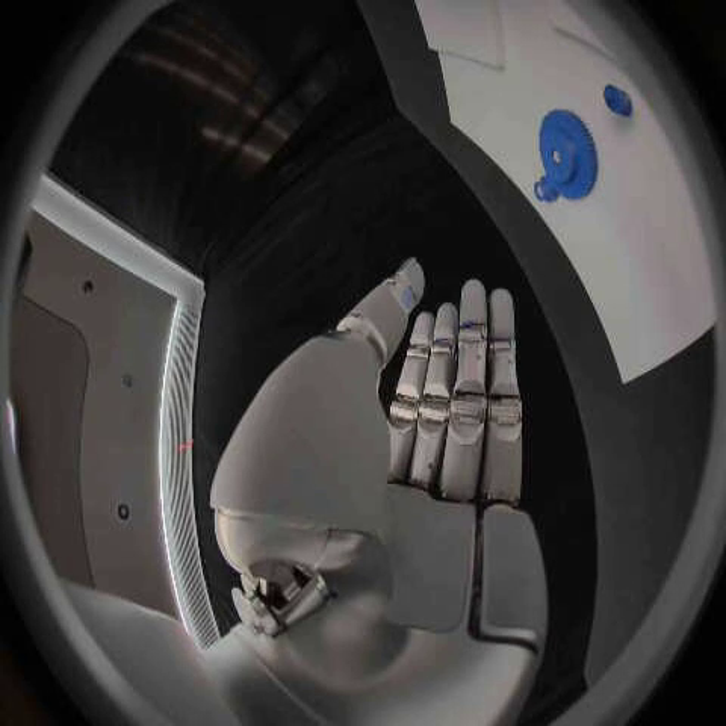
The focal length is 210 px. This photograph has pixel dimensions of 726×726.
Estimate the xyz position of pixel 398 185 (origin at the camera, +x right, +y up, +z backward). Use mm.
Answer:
(134, 600, -733)

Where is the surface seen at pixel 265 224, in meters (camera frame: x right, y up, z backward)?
(-0.648, 0.719, -1.116)

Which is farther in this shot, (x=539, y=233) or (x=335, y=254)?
(x=335, y=254)

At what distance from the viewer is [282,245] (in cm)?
99.3

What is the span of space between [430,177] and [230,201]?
122.6 cm

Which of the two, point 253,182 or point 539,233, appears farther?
point 253,182

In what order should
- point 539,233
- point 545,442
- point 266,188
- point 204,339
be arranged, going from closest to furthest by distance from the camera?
point 539,233 < point 545,442 < point 266,188 < point 204,339

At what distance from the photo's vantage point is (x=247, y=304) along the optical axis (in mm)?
1055

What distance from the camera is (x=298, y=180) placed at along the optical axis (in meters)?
1.041

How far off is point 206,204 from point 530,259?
1675 millimetres

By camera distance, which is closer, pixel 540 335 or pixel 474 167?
pixel 474 167

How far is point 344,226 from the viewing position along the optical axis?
32.33 inches

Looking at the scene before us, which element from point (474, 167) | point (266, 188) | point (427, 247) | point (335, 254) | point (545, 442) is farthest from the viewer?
point (266, 188)

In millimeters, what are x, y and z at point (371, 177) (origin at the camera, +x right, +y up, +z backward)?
(22, 686, -800)

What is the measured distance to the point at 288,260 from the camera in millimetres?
944

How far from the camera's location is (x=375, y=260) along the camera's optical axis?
2.381 ft

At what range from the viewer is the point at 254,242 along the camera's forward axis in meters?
1.135

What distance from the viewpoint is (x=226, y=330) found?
1.131 m

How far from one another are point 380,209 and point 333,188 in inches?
13.13

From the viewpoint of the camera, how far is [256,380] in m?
0.915

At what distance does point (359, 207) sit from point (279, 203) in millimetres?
656

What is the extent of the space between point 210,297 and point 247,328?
72.1 cm

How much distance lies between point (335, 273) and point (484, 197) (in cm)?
62.4
